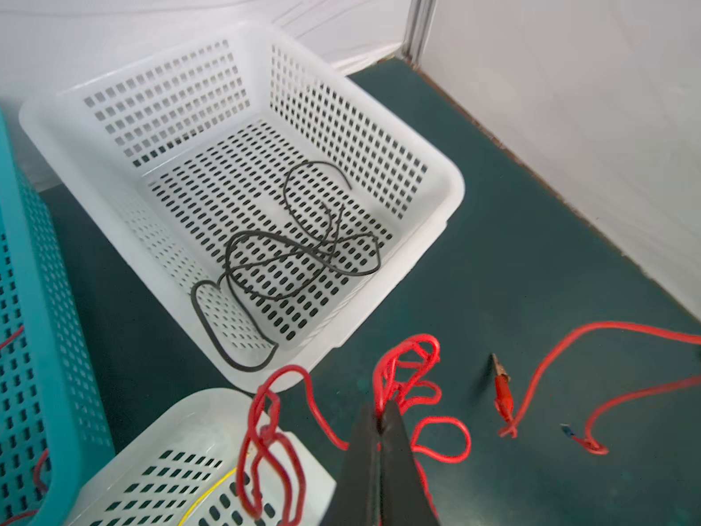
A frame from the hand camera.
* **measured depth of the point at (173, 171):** 38.7cm.
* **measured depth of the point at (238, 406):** 19.6cm.
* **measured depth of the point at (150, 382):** 29.6cm.
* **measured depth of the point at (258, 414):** 11.1cm.
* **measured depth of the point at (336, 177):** 40.0cm.
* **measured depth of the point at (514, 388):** 30.9cm.
